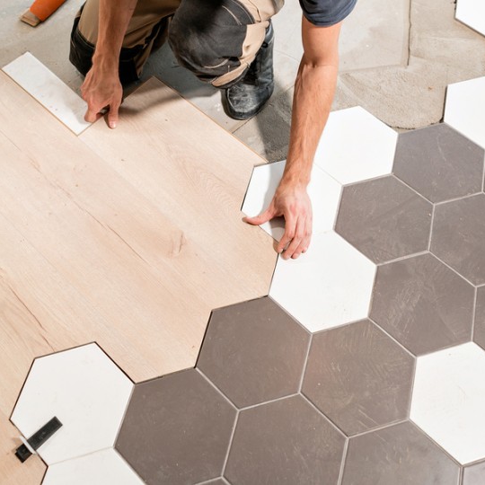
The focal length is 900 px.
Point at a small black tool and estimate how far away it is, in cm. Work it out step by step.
Location: (38, 439)
Endpoints: (17, 457), (58, 419)
Size in pixels = √((58 - 17)² + (457 - 419)²) = 56 px
Physical size ≈ 9.9 cm
Depth = focal length · physical size / size in pixels = 900 · 9.9 / 56 = 159.1 cm
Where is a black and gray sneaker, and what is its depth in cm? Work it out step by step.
Location: (252, 83)
Endpoints: (235, 119), (272, 26)
Size in pixels = √((272 - 235)² + (119 - 26)²) = 100 px
Physical size ≈ 20.8 cm
Depth = focal length · physical size / size in pixels = 900 · 20.8 / 100 = 187.2 cm
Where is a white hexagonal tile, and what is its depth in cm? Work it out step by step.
Location: (74, 401)
Endpoints: (38, 452), (112, 362)
Size in pixels = √((112 - 38)² + (452 - 362)²) = 117 px
Physical size ≈ 21.1 cm
Depth = focal length · physical size / size in pixels = 900 · 21.1 / 117 = 162.3 cm
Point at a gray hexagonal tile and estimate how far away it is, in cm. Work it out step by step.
Location: (176, 429)
Endpoints: (136, 471), (216, 390)
Size in pixels = √((216 - 136)² + (471 - 390)²) = 114 px
Physical size ≈ 20.4 cm
Depth = focal length · physical size / size in pixels = 900 · 20.4 / 114 = 161.1 cm
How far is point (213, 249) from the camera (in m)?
1.75
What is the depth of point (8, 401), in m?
1.63
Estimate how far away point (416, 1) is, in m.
2.06
